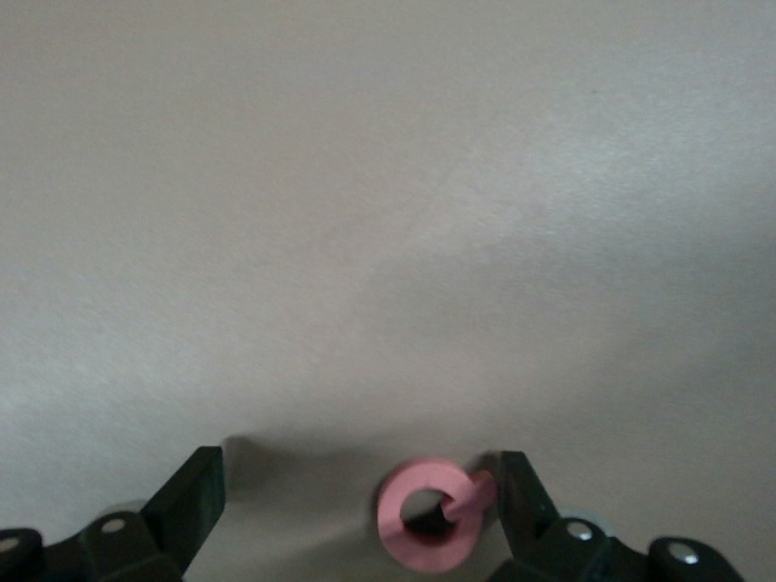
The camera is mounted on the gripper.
From the gripper's perspective, how far above or below its aim is the pink letter seen at (427, 529)? Down: 10 mm.
left or right to line up w/ the pink letter seen at (427, 529)? Right.
